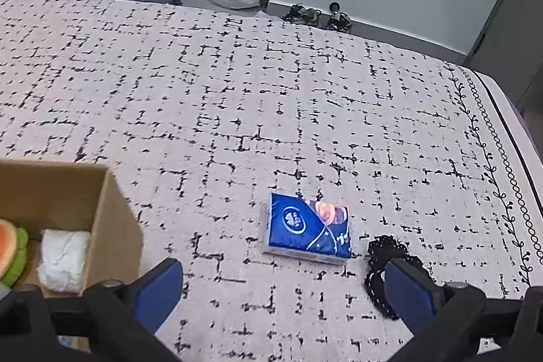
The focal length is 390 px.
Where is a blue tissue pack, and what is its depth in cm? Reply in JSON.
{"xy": [309, 228], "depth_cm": 30.8}
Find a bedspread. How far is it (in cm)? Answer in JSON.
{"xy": [239, 96], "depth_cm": 43.4}
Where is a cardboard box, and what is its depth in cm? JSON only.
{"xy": [117, 220], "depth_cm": 20.1}
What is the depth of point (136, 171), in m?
0.334
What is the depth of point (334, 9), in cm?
143.3
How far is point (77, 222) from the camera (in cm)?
23.3
